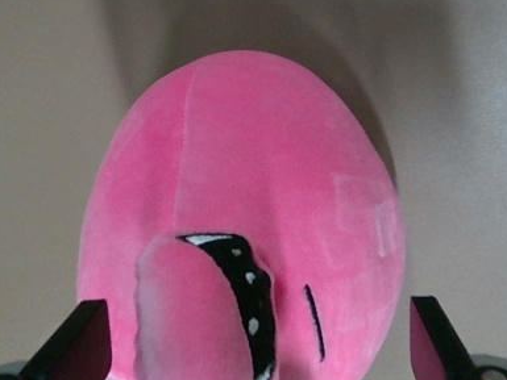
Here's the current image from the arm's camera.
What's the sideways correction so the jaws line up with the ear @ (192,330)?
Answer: Left 0.015 m
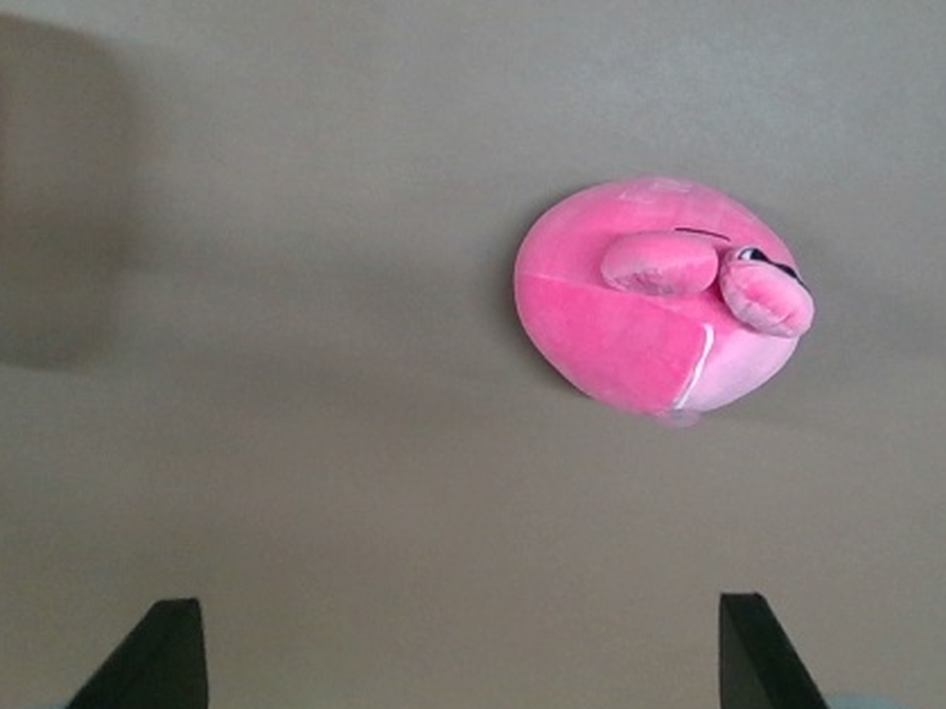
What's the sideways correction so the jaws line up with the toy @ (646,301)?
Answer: Right 0.086 m
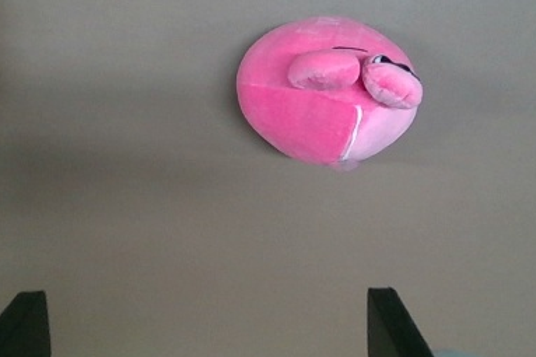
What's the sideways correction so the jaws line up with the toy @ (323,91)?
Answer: Right 0.087 m
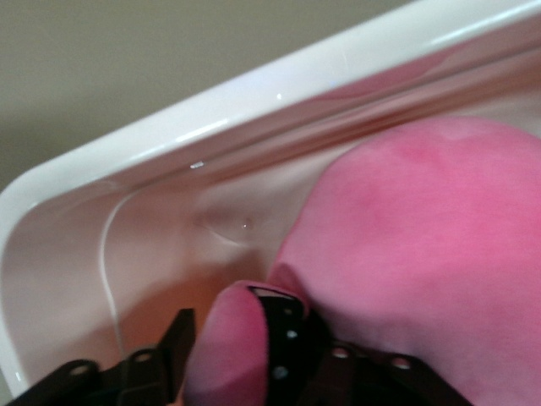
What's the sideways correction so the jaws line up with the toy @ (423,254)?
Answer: Right 0.066 m
